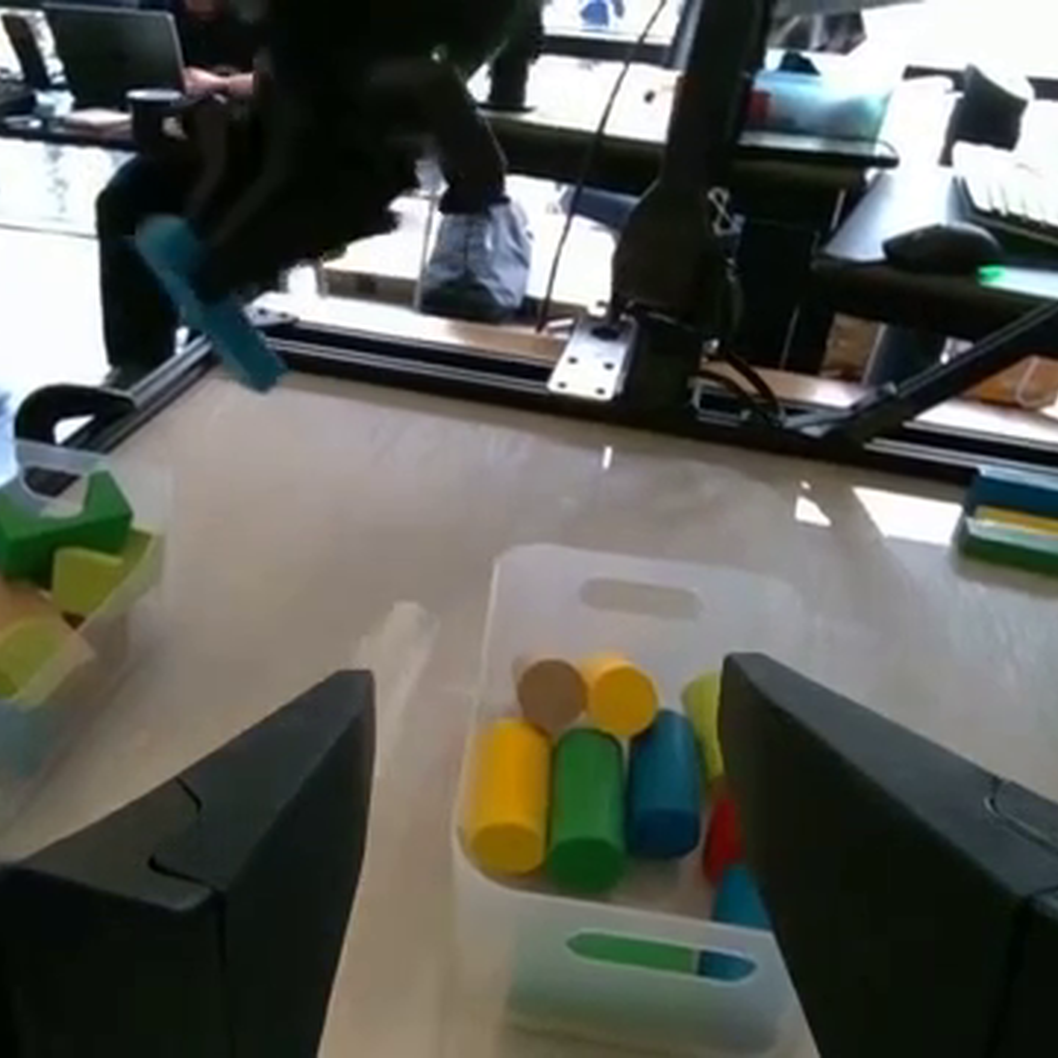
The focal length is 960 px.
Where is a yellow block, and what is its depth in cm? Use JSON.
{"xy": [506, 812], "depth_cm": 37.0}
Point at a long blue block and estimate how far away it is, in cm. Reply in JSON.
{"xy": [1021, 489], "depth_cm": 63.3}
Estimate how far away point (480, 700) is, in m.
0.425
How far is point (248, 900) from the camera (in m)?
0.061
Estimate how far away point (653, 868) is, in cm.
38.6
